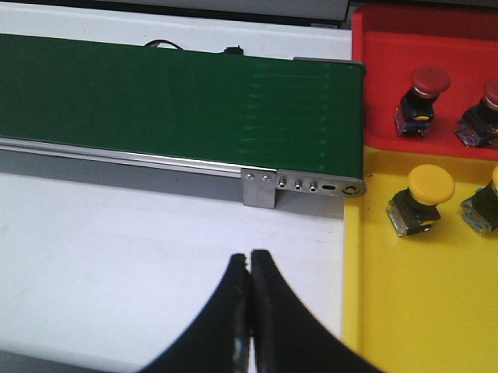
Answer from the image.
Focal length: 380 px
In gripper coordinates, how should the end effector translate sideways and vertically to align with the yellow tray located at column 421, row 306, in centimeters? The sideways and vertical offset from the gripper's axis to the yellow tray located at column 421, row 306 is 15.0 centimeters to the right and 15.6 centimeters down.
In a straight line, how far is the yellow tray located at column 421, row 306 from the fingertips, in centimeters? It measures 28.3 centimeters.
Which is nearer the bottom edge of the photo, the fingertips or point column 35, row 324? Point column 35, row 324 is closer to the bottom edge than the fingertips.
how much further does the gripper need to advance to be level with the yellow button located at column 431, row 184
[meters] Around 0.202 meters forward.
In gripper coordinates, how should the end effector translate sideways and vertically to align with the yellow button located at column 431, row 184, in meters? Move 0.149 meters to the right and 0.047 meters down.
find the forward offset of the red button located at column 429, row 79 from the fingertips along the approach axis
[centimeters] Approx. 30.0 centimeters.
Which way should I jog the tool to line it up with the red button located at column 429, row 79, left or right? Right for the red button located at column 429, row 79.
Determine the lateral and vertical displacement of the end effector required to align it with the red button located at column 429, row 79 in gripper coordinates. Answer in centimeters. Aligning the claw with the red button located at column 429, row 79 in the gripper frame takes 17.8 centimeters to the right and 2.7 centimeters up.
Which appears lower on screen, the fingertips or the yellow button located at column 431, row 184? In the image, the fingertips appear lower than the yellow button located at column 431, row 184.
